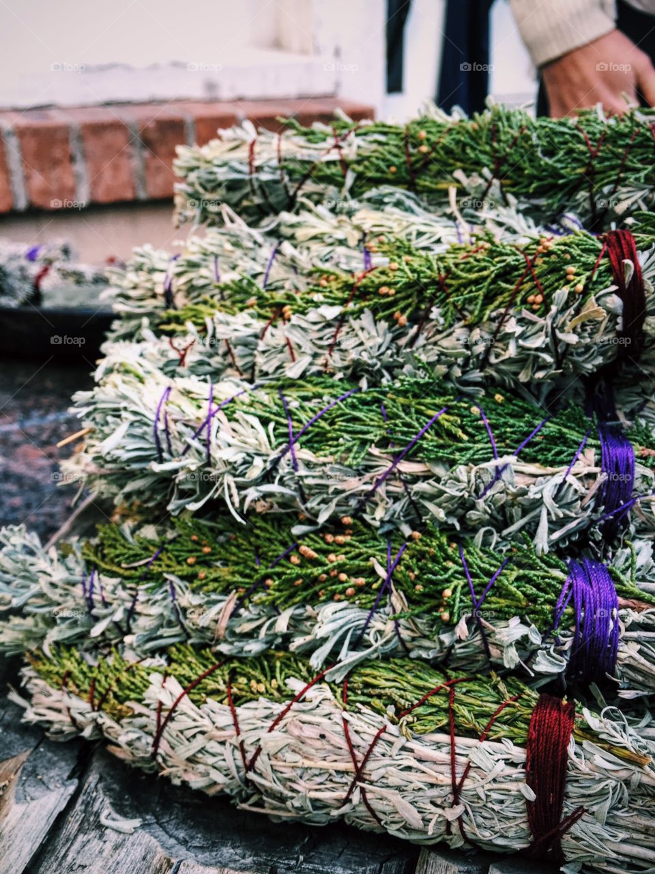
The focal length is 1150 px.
Question: I want to know how far the purple string wrapping near (590, 621) is from the camera. Use m.
Answer: 0.365

Question: Q: distance between the purple string wrapping near (590, 621) and the red yarn near (548, 776), in m?
Answer: 0.050

Question: what depth is the red yarn near (548, 776) at
Use m.
Answer: 0.355

Question: distance camera the spot at (303, 272)
Use m.
Answer: 0.448

Question: I want to know how far the spot at (469, 704) is from the camera. Use m.
Answer: 0.372

Question: Taking 0.6 m as the threshold, is the spot at (405, 315) beyond it from the camera? (Y/N)
Answer: N

Question: depth from camera for the spot at (578, 250)
Use m.
Answer: 0.393

